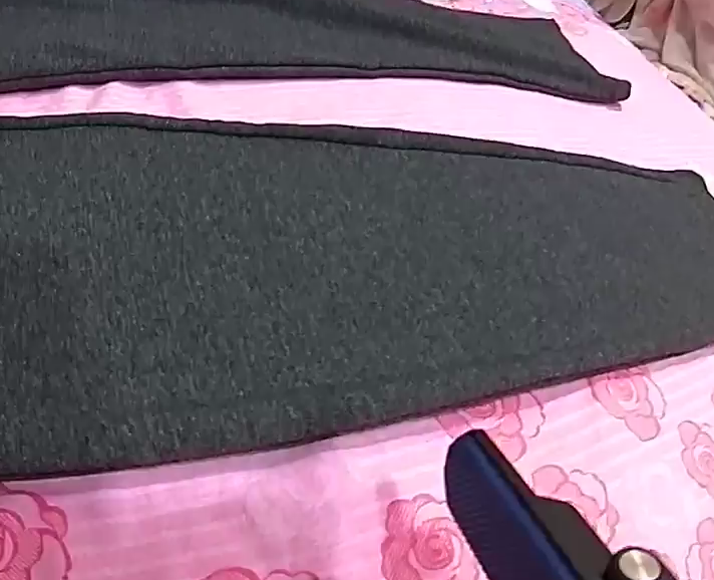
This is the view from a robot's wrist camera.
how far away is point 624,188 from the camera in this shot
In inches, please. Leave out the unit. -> 11.8
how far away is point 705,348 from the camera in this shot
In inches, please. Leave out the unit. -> 9.5
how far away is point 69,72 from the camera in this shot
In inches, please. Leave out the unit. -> 10.4
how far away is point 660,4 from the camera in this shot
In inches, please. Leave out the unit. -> 23.1
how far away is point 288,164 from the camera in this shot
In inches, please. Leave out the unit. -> 9.7
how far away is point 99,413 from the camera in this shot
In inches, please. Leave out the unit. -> 6.1
